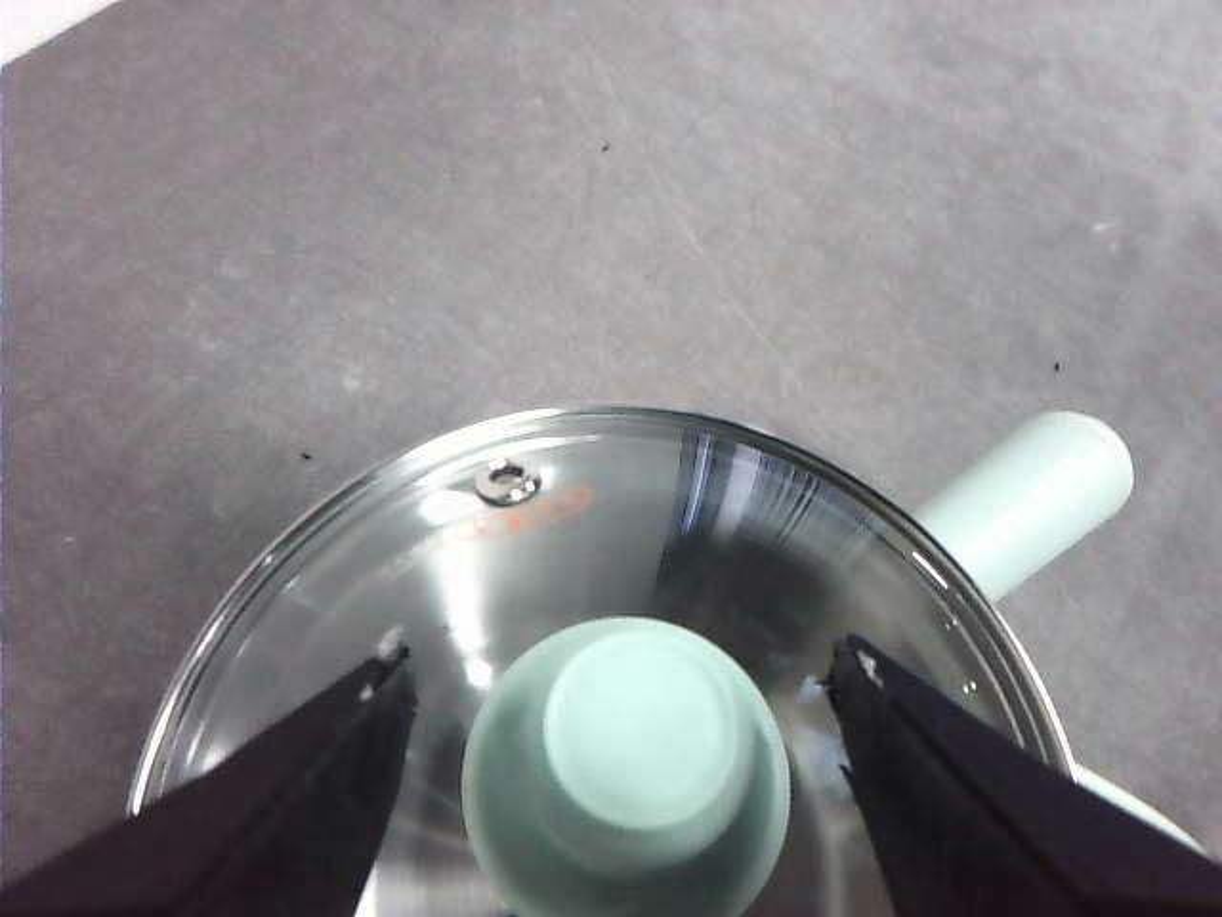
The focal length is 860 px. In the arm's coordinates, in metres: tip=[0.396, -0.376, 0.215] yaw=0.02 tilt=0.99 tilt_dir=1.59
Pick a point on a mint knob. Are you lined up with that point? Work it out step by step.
Mint knob: at (627, 768)
Where the gripper would land if lowered straight down: (632, 667)
Offset right in the image ≈ 0.000 m
Offset up in the image ≈ -0.016 m
Image right, in the arm's axes = (cos(yaw), sin(yaw)) = (cos(0.02), sin(0.02)) = (1.000, 0.020)
Image up, in the arm's axes = (-sin(yaw), cos(yaw)) = (-0.020, 1.000)
Move = offset right * image right + offset up * image up = 0.000 * (1.000, 0.020) + (-0.016) * (-0.020, 1.000) = (0.000, -0.016) m
Goal = tip + move = (0.396, -0.376) + (0.000, -0.016) = (0.396, -0.392) m
Distance to move = sqrt(0.000^2 + (-0.016)^2) = 0.016 m
Lined up (within 0.02 m)? 0.016 < 0.02, so yes
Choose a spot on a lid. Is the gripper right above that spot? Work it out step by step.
Lid: at (573, 574)
Where the gripper would land if lowered straight down: (632, 667)
Offset right in the image ≈ -0.011 m
Offset up in the image ≈ 0.040 m
Image right, in the arm's axes = (cos(yaw), sin(yaw)) = (cos(0.02), sin(0.02)) = (1.000, 0.020)
Image up, in the arm's axes = (-sin(yaw), cos(yaw)) = (-0.020, 1.000)
Move = offset right * image right + offset up * image up = -0.011 * (1.000, 0.020) + 0.040 * (-0.020, 1.000) = (-0.012, 0.040) m
Goal = tip + move = (0.396, -0.376) + (-0.012, 0.040) = (0.384, -0.336) m
Distance to move = sqrt((-0.012)^2 + 0.040^2) = 0.042 m
Lined up (within 0.02 m)? 0.042 >= 0.02, so no
